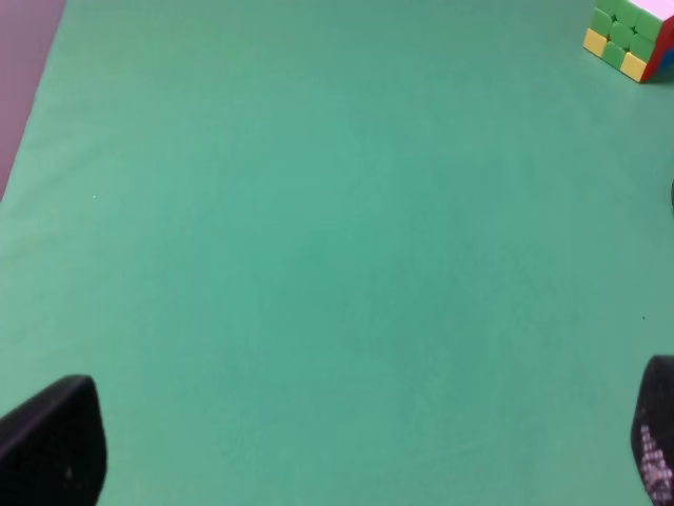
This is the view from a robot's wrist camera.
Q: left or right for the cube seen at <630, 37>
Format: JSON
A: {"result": "right"}
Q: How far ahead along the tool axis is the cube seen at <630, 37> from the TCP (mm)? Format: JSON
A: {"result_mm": 374}
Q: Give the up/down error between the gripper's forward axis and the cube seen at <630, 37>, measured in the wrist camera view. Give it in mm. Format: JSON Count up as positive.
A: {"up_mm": 40}
